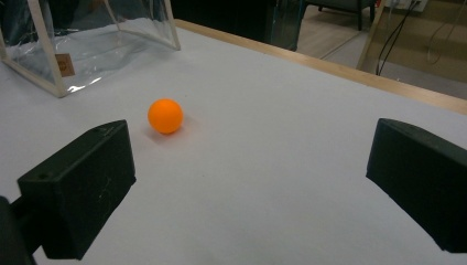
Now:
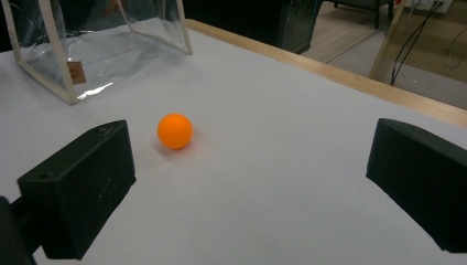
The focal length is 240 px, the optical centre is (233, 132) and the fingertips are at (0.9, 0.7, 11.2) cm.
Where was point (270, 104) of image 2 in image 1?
[259, 92]
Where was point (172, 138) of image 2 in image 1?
[162, 123]
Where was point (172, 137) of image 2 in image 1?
[162, 122]
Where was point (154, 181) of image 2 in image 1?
[146, 166]
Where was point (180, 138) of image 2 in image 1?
[171, 123]
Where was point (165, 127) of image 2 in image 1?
[156, 112]
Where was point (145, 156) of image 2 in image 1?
[137, 141]
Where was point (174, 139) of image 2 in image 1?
[165, 124]
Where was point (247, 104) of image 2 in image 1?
[236, 92]
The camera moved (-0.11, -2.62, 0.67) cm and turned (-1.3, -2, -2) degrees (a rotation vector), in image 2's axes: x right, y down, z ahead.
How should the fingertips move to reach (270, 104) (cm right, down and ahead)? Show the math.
Same point in image 1: (259, 92)
Lens distortion: small
Corrected for the turn = (259, 92) rotated by (1.3, 2, 2) degrees = (269, 87)
Disparity in y = 87 - 104 = -17 px
Pixels from centre = 87 - 132 = -45 px
Depth = (focal length * move down - pixels from centre * move ahead) / disparity = (240 * (-2.62) - (-45) * 0.67) / (-17) = (-628.8 - (-30.15)) / (-17) = -598.65 / (-17) = 35.2 cm
Right of the camera = (x - centre x) * depth / focal length = (270 - 233) * 35.2 / 240 = 5.4 cm
Down from the camera = (y - centre y) * depth / focal length = (104 - 132) * 35.2 / 240 = -4.1 cm
Offset = (right, down, depth) - fingertips = (5.4, -4.1, 35.2) - (0.9, 0.7, 11.2) = (4.5, -4.8, 24.0) cm
Between the fingers? no
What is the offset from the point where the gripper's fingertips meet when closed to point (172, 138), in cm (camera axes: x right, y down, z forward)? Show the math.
Same point in image 1: (162, 123)
Lens distortion: small
Corrected for the turn = (162, 123) rotated by (1.3, 2, 2) degrees = (171, 115)
Disparity in y = 115 - 138 = -23 px
Pixels from centre = 115 - 132 = -17 px
Depth = (focal length * move down - pixels from centre * move ahead) / disparity = (240 * (-2.62) - (-17) * 0.67) / (-23) = (-628.8 - (-11.39)) / (-23) = -617.41 / (-23) = 26.8 cm
Right of the camera = (x - centre x) * depth / focal length = (172 - 233) * 26.8 / 240 = -6.8 cm
Down from the camera = (y - centre y) * depth / focal length = (138 - 132) * 26.8 / 240 = 0.7 cm
Offset = (right, down, depth) - fingertips = (-6.8, 0.7, 26.8) - (0.9, 0.7, 11.2) = (-7.7, 0.0, 15.6) cm
Between the fingers? no
